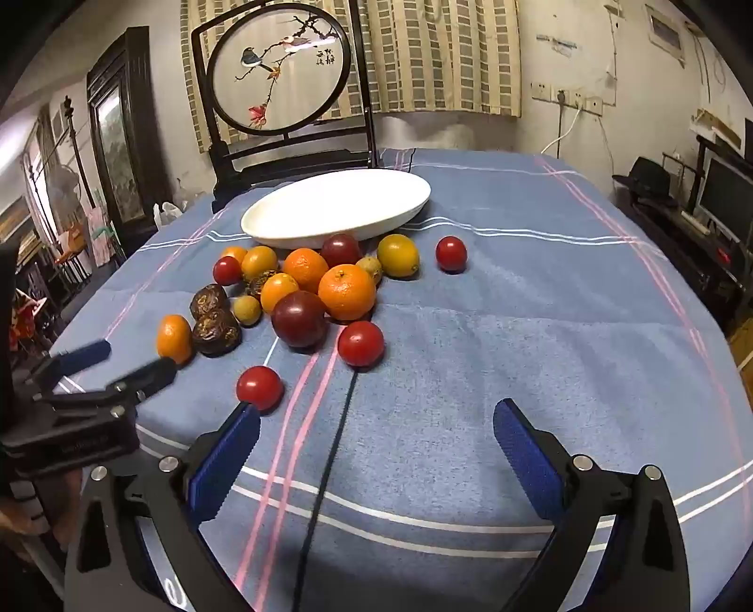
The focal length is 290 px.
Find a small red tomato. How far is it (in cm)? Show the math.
Position in the image: (362, 341)
Edge pixels: (337, 343), (384, 343)
Size in the image = 384 - 337 = 47 px
Physical size ≈ 3.0 cm
Depth = focal length · physical size / size in the image = 290 · 3.0 / 47 = 18.5 cm
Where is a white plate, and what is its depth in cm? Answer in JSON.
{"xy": [364, 203], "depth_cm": 40.0}
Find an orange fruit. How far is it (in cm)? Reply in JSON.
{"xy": [307, 266], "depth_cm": 23.6}
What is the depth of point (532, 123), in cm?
85.2
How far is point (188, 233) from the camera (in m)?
0.442
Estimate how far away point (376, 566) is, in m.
0.099
